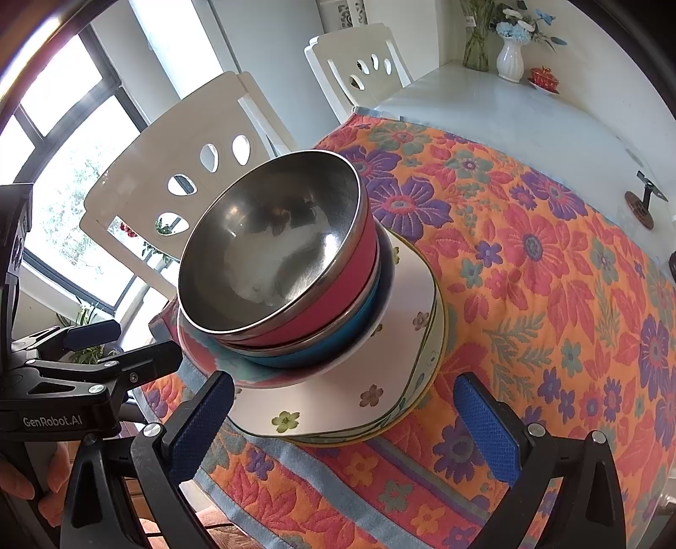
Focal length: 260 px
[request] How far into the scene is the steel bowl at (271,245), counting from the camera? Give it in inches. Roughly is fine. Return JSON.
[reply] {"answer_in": 6}
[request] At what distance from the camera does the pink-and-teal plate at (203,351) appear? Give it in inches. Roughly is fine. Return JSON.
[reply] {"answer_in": 5}
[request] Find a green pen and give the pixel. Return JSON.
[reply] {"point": null}
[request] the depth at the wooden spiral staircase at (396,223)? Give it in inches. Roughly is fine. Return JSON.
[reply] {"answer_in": null}
